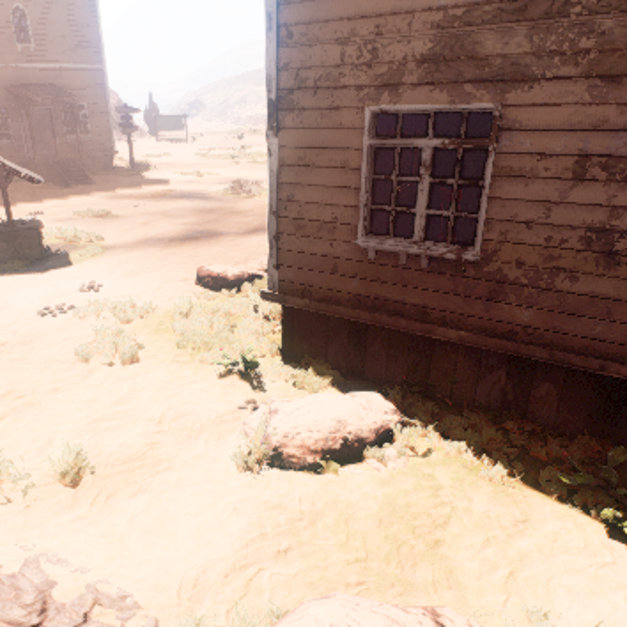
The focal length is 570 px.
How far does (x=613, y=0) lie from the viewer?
208 inches

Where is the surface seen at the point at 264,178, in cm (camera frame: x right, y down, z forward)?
(-245, -628, 2732)

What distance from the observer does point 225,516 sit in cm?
499

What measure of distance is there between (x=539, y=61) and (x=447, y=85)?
2.74 feet

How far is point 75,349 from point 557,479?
6.49 m

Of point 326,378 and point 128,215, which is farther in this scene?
point 128,215

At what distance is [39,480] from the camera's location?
5.35 meters

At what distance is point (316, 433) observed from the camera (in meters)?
5.85

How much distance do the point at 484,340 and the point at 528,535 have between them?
2194mm

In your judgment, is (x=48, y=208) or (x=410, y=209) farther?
(x=48, y=208)

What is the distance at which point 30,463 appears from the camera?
18.4 ft

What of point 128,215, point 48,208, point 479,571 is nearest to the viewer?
point 479,571

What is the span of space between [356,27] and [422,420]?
170 inches

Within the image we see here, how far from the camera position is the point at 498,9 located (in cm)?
570

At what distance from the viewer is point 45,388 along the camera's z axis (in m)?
7.16

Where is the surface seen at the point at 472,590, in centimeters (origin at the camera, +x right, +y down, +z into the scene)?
(119, 214, 437)

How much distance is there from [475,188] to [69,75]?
26644mm

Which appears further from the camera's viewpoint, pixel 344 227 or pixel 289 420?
pixel 344 227

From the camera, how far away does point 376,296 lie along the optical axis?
281 inches

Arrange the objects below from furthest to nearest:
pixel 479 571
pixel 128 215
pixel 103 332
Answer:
pixel 128 215 → pixel 103 332 → pixel 479 571

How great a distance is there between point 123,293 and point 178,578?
25.2ft

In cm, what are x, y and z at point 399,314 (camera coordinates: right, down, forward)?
(99, 5, 705)

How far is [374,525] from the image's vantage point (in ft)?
16.5
